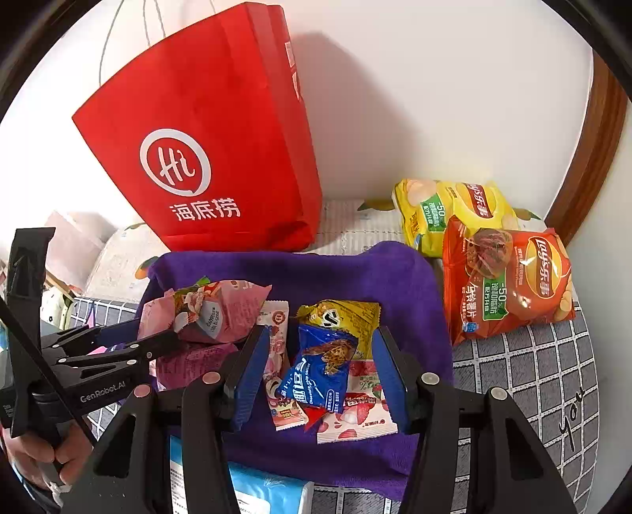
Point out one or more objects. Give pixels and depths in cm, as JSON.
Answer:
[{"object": "blue cookie packet", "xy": [320, 376], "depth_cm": 15.1}, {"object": "yellow chip bag", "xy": [446, 214], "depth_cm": 23.6}]

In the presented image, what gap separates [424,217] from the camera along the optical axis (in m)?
0.239

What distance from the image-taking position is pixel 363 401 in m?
0.176

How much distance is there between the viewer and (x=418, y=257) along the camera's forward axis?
222 mm

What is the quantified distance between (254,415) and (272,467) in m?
0.061

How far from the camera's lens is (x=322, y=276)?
25.0 cm

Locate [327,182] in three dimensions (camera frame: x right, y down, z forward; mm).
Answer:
(9, -124, 337)

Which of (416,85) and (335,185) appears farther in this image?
(335,185)

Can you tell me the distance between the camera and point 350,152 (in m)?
0.296

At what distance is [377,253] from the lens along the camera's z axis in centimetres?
24.3

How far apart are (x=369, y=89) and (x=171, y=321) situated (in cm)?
31.7

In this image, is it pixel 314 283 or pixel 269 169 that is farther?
pixel 314 283

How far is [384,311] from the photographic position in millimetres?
231

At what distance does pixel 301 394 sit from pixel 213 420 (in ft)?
0.333

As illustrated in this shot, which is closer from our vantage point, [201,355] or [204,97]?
[204,97]

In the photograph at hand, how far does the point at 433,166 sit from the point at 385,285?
200 mm

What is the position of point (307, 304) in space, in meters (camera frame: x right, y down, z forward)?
(-0.014, 0.037, 0.250)

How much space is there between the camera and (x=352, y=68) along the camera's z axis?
202 millimetres
